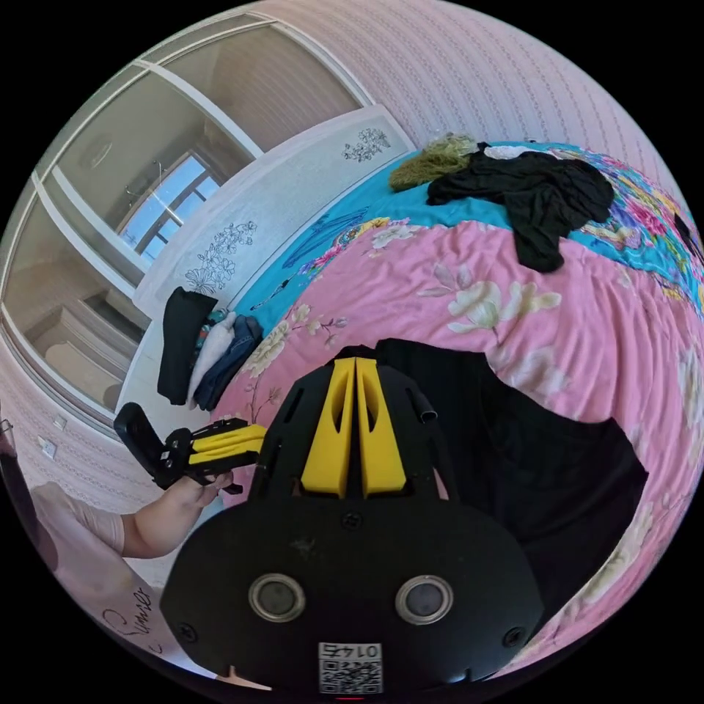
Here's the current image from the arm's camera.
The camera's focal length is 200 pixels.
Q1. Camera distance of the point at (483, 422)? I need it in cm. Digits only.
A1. 17.0

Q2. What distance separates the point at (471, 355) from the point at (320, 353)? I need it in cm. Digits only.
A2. 24.1

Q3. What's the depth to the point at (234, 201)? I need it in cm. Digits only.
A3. 64.8

